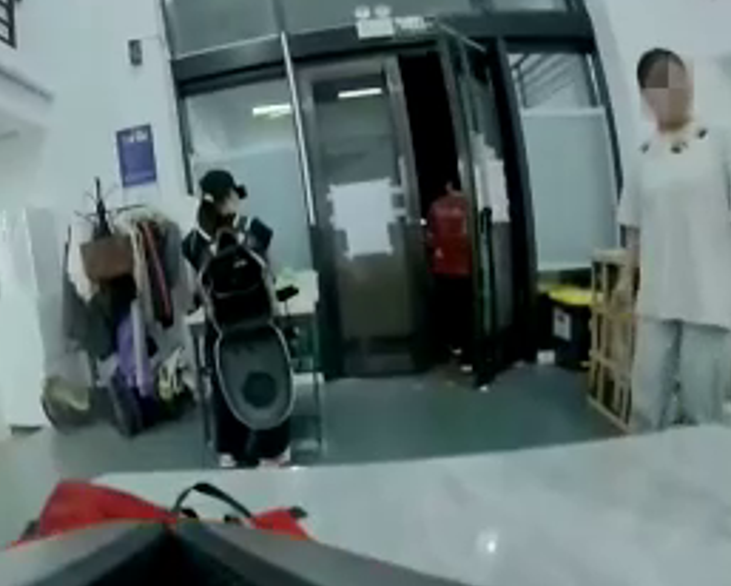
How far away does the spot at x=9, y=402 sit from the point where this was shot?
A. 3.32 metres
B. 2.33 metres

B

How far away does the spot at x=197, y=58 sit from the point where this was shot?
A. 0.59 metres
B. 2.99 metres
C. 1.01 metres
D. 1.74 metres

B

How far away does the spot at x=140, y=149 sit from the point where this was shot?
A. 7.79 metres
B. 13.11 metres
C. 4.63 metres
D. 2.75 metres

D

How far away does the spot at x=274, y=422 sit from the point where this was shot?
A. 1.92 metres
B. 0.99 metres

A

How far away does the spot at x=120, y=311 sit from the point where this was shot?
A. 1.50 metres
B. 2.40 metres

B

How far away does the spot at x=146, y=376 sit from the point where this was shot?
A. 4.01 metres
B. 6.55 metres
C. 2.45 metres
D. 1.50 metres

C

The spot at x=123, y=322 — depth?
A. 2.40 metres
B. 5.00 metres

A

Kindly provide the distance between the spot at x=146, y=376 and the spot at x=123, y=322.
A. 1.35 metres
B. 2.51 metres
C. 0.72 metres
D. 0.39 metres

D

